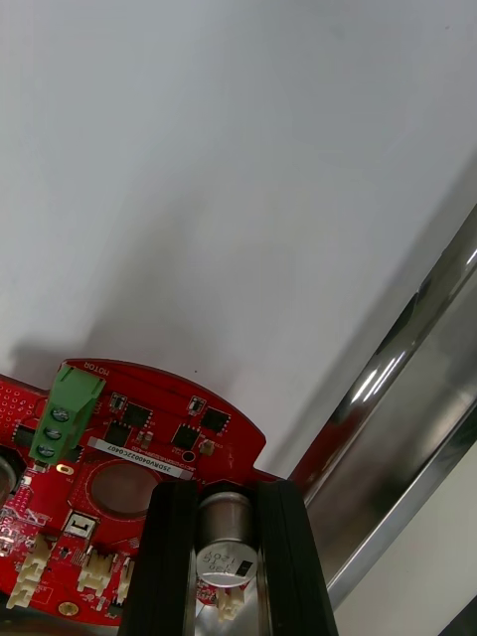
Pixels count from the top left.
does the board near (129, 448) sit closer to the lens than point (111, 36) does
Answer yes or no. No.
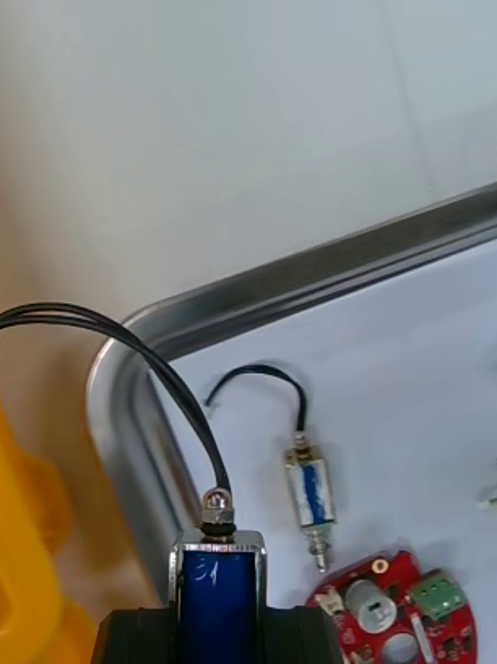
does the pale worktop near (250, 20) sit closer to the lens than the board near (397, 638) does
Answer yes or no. Yes.
